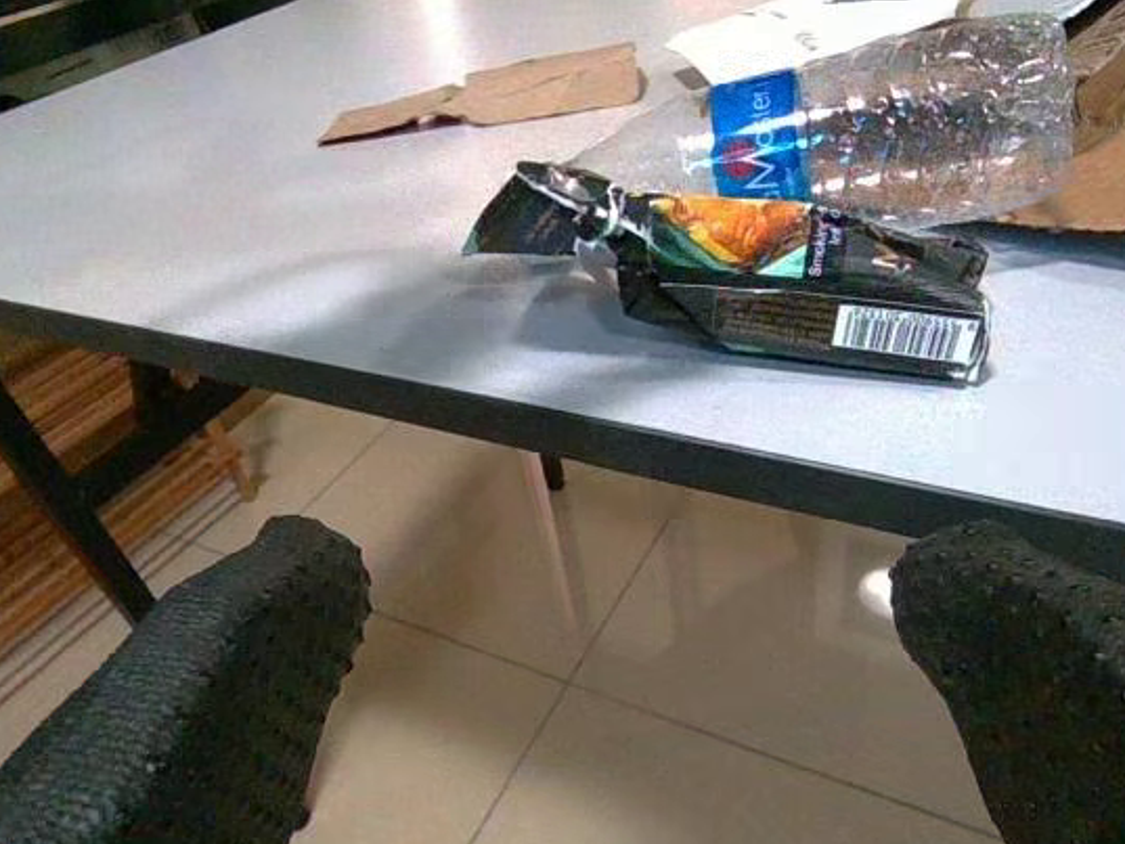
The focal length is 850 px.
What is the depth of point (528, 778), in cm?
89.4
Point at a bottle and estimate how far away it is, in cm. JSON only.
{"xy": [941, 124], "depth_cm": 21.8}
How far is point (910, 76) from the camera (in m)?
0.22
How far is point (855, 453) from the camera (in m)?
0.19
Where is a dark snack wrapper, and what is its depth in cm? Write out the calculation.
Position in the image: (778, 277)
Opposite edges: (472, 232), (988, 310)
Size in pixels = √((988 − 472)² + (310 − 232)²) = 522 px
Real size ≈ 12.6 cm
Depth = focal length × real size / size in pixels = 850 × 12.6 / 522 = 20.5 cm
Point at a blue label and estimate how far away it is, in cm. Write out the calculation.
Position in the image: (759, 156)
Opposite edges: (714, 144), (800, 135)
Size in pixels = √((800 − 714)² + (144 − 135)²) = 86 px
Real size ≈ 2.3 cm
Depth = focal length × real size / size in pixels = 850 × 2.3 / 86 = 22.7 cm
